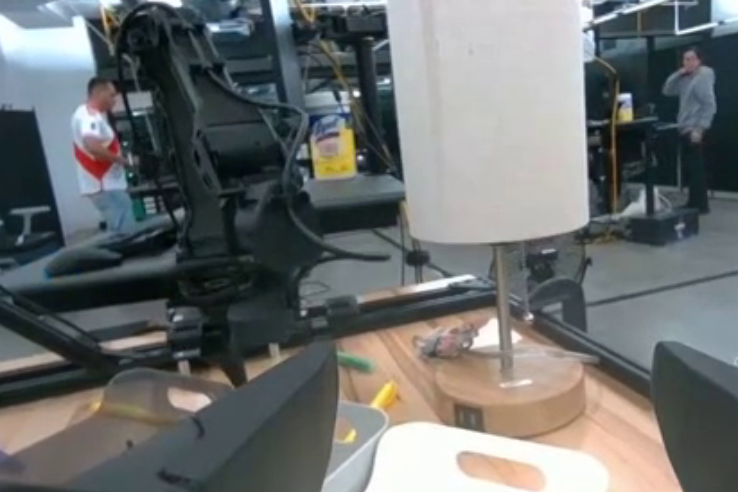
Query: How far to go forward till I'm level with the paper-towel roll at pixel (487, 54)?
Result: 0.327 meters
